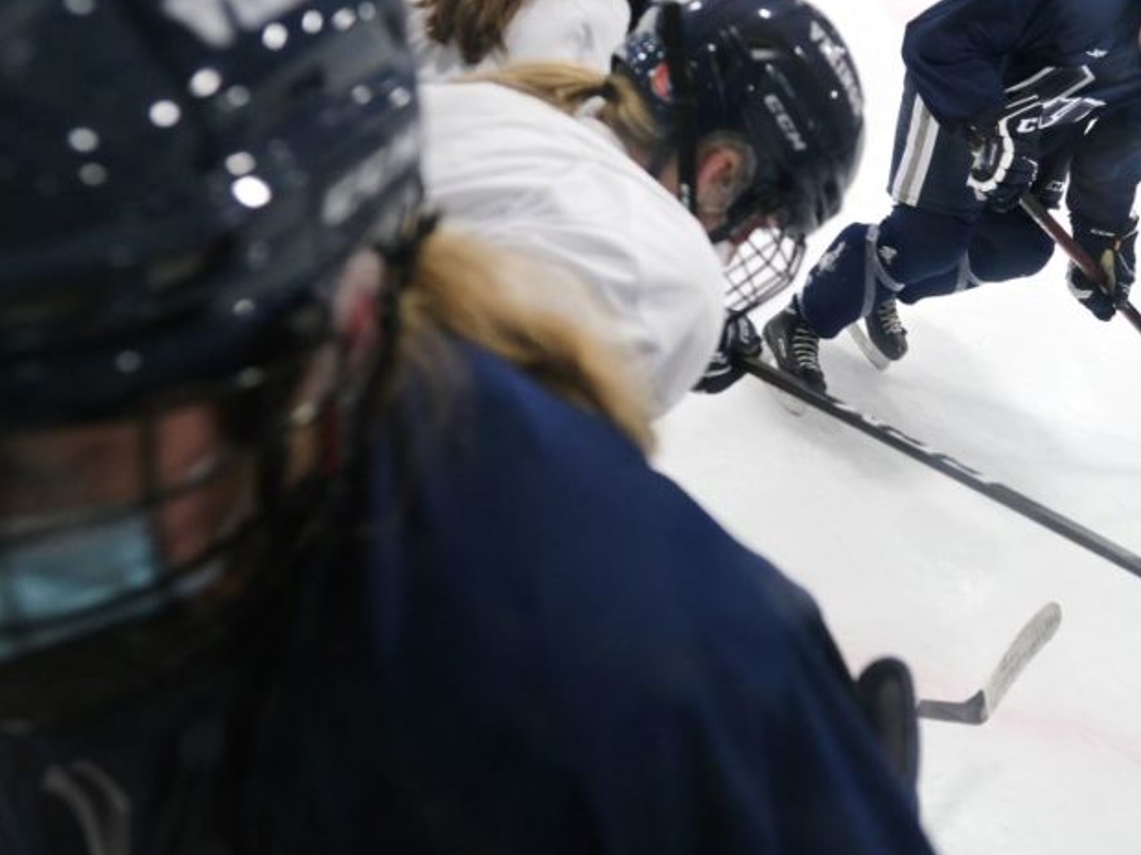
Tell me if the blue surgical face mask is beyond 0.5 meters from the camera. Format: JSON
=> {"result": true}
I'd like the distance from the camera to the hockey player in white jersey at (663, 166). I need it in m. Format: JSON
=> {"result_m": 1.46}
what depth is the hockey stick at (1049, 519) at
I need it in m. Format: JSON
=> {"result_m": 2.10}
Of the black hockey helmet at (755, 102) and the navy blue jersey at (1066, 65), which one is farther from the camera? Format: JSON
=> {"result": "navy blue jersey"}
Can you tell how far the surface at (214, 179) is from the camera (m)? Format: JSON
=> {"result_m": 0.69}
What is the distance between the hockey stick at (1049, 519) and the hockey player in white jersey at (663, 166), measured point to point (m)? Format: JSON
=> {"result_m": 1.01}
What's the depth to the hockey player in navy jersey at (1038, 120) (m)? Format: JSON
=> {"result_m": 2.54}
